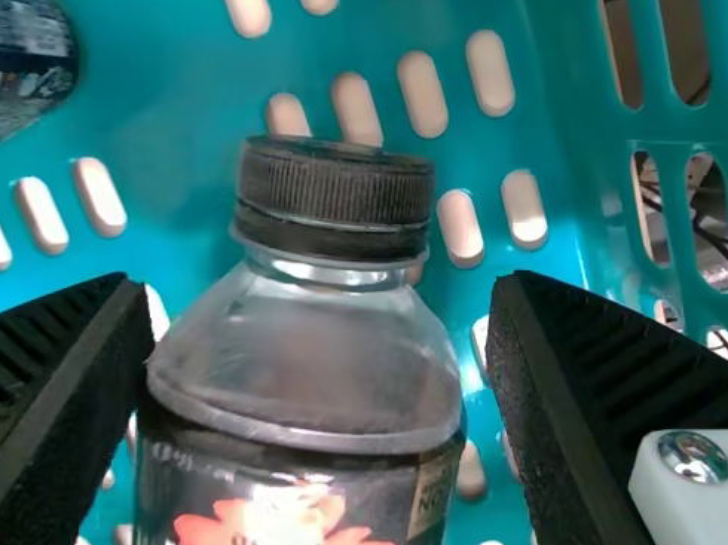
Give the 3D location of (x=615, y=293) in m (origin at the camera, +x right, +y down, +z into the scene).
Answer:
(0.066, 0.005, 0.153)

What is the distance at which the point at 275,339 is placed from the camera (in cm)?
10.7

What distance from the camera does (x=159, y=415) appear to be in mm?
105

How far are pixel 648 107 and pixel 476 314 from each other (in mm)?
74

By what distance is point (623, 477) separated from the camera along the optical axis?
0.234 feet

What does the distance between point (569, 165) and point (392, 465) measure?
9.3 centimetres

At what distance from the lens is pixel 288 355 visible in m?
0.105

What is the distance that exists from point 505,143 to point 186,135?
0.278 ft

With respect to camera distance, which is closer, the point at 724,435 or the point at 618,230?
the point at 724,435

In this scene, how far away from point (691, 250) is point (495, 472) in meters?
0.097

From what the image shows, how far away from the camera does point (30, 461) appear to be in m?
0.073

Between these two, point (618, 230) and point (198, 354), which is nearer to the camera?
point (198, 354)

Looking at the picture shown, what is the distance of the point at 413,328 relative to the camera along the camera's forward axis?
117 mm

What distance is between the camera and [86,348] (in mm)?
95

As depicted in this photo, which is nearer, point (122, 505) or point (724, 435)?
point (724, 435)

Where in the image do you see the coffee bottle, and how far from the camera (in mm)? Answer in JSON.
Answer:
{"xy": [305, 380], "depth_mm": 104}

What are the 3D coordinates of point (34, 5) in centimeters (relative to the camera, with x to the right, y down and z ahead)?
(-7.3, -5.9, 12.4)

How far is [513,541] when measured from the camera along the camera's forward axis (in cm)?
18.7
